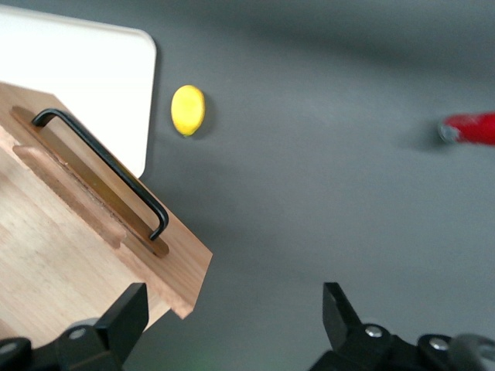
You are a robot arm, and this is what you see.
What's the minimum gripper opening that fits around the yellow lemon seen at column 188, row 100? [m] about 0.057 meters
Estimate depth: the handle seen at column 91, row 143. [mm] about 202 millimeters
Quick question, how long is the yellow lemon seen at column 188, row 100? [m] about 0.085 meters
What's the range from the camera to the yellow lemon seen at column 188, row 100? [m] about 0.506 meters
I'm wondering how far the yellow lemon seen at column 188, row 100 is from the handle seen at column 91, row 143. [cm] about 32.6 centimeters
